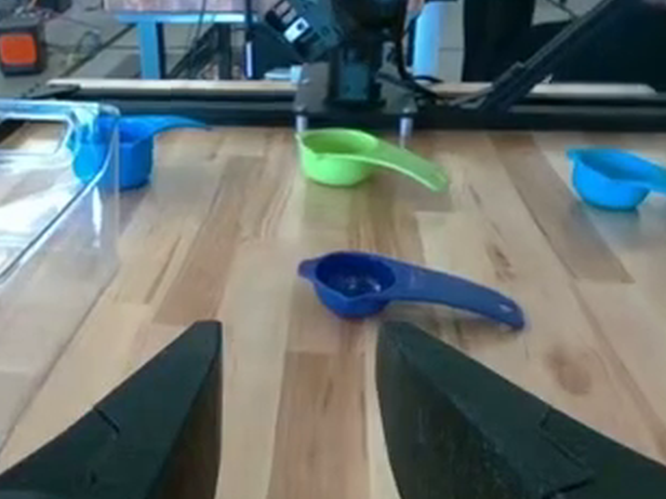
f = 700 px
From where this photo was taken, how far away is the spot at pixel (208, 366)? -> 8.5cm.
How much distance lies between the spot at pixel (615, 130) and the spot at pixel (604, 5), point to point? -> 13.1cm.
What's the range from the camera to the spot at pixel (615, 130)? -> 76.7cm.
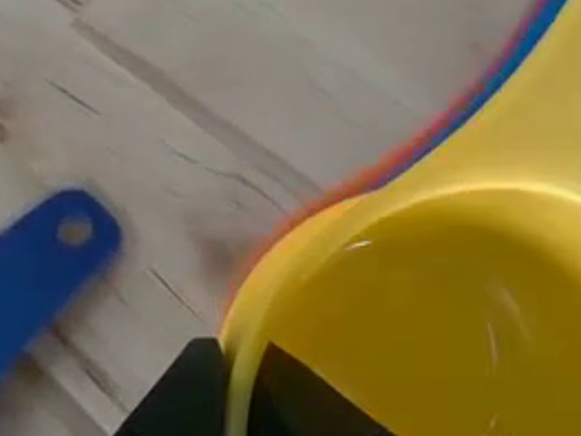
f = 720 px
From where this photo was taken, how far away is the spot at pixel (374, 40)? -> 20.4cm.
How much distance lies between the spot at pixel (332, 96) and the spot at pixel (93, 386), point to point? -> 11.0cm.
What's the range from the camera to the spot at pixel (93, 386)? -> 20.8cm.
